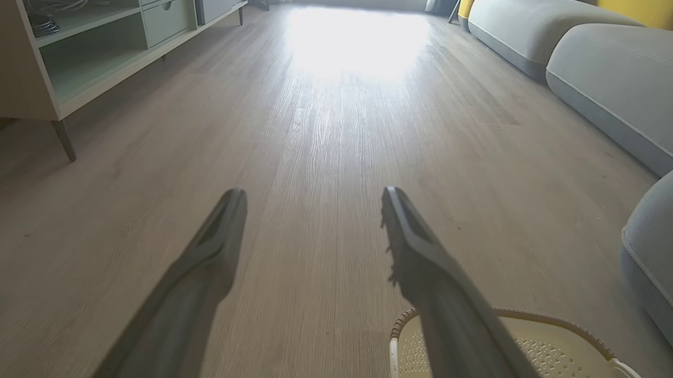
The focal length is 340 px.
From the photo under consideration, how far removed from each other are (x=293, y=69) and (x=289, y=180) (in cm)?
96.2

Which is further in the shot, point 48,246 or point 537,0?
point 537,0

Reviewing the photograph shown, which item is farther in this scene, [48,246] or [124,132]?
[124,132]

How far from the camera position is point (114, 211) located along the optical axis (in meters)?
0.815

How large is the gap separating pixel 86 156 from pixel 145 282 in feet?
1.877

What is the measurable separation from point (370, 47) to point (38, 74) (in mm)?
1775

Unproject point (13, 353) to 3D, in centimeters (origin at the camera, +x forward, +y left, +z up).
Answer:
(54.4, 53.2, -27.4)

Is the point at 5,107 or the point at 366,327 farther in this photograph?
the point at 5,107

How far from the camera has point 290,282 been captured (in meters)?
0.696

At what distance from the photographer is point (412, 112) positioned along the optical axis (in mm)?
1378

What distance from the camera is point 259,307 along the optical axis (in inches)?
25.55

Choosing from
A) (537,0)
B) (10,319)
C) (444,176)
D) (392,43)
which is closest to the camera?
(10,319)

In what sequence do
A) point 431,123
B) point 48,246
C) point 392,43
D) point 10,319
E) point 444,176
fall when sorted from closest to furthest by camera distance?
point 10,319, point 48,246, point 444,176, point 431,123, point 392,43

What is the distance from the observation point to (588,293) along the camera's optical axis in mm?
728

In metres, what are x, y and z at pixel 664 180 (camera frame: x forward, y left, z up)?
(0.607, -0.585, 0.015)

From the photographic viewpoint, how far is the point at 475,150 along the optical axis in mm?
1169

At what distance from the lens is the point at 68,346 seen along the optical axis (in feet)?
1.850

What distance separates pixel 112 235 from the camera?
759mm

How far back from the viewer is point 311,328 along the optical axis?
0.624 metres

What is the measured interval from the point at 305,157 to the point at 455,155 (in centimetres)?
49.8

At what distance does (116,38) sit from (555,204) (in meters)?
1.586

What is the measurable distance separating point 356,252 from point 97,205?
652 mm

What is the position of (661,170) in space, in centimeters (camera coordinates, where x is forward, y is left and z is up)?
(106.5, -101.7, 5.7)
